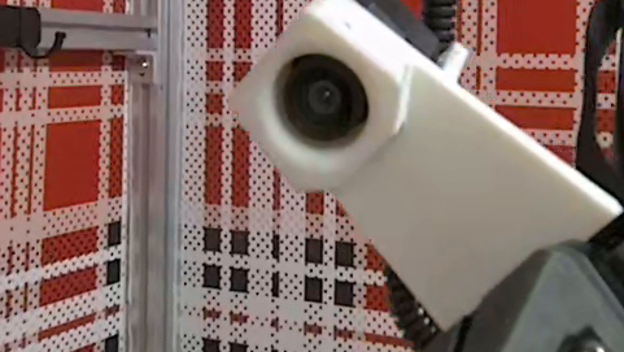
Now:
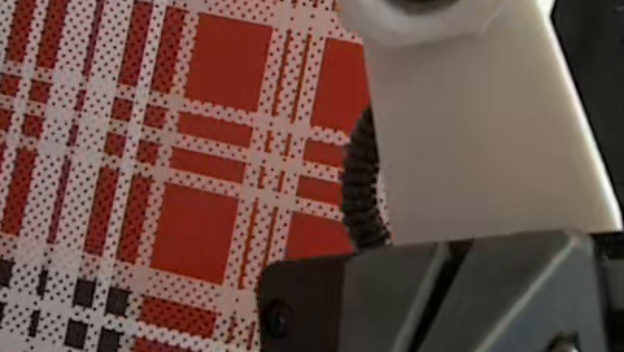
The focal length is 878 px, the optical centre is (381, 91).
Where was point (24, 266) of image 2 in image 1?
[257, 234]
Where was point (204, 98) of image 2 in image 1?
hidden
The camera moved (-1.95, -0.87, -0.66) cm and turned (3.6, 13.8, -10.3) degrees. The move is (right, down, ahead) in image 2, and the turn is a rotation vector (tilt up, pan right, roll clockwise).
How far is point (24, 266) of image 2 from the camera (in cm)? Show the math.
Same point in image 1: (257, 234)
Lens distortion: small, but non-square pixels can throw off triangulation
Depth by eye ≈ 76.9 cm
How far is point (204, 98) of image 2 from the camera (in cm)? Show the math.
Same point in image 1: hidden, so can't triangulate
Depth by eye ≈ 75.9 cm
